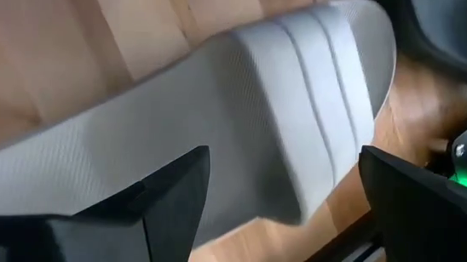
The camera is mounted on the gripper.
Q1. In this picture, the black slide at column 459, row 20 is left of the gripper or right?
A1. right

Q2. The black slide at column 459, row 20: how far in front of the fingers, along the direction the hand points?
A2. 14.9 cm

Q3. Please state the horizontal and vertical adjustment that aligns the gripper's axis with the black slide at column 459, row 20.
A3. 16.4 cm right / 4.5 cm up

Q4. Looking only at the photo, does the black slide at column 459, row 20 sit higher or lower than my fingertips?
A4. higher

